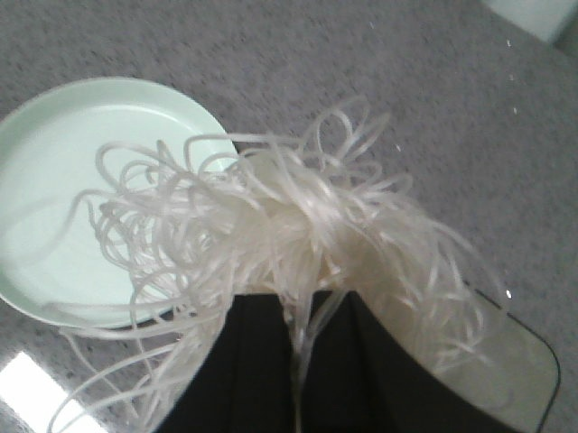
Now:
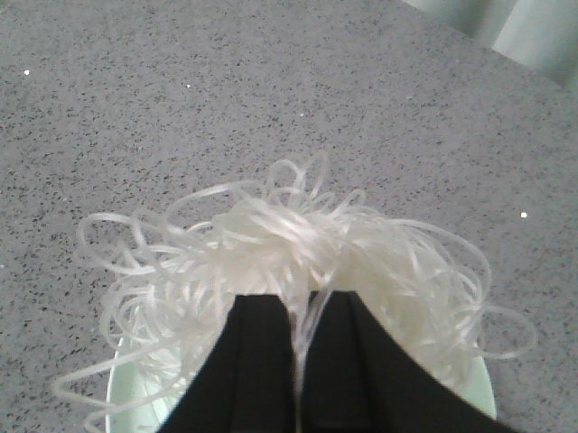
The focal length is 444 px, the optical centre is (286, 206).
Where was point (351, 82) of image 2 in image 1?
out of view
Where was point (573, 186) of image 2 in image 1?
[351, 33]
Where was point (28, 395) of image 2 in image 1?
out of view
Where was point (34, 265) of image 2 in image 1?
out of view
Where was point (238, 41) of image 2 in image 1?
out of view
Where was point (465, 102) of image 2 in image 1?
out of view
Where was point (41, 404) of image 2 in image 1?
out of view
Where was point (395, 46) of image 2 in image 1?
out of view
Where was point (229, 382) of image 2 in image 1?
on the gripper
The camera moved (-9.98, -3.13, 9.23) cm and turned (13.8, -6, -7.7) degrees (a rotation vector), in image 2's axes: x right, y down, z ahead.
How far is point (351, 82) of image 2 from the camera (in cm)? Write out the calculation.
Same point in image 1: out of view, so can't triangulate
Depth ≈ 40.3 cm
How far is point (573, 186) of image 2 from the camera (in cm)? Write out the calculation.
Same point in image 1: (351, 33)
Lens distortion: small
Without the rotation = (351, 33) rotated by (-13.8, 6, 7.7) degrees = (409, 158)
Shift in x = 409 - 573 = -164 px
Pixels from centre = 409 - 286 = 123 px
Depth = (focal length × move right - pixels from centre × move ahead) / shift = (444 × (-9.98) - 123 × 9.23) / (-164) = (-4431.12 - 1135.29) / (-164) = -5566.41 / (-164) = 33.9 cm
